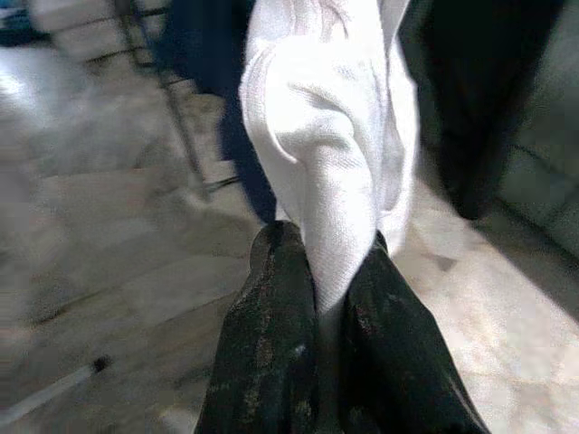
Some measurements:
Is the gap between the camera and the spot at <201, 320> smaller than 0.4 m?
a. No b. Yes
a.
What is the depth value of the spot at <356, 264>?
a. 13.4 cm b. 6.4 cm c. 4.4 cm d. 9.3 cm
b.
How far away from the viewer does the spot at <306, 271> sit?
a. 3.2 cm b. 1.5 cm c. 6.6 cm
c.
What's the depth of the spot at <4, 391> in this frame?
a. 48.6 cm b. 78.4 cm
b.
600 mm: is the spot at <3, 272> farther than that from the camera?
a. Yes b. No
a.
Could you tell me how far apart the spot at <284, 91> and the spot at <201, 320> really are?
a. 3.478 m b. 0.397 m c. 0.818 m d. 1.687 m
c.
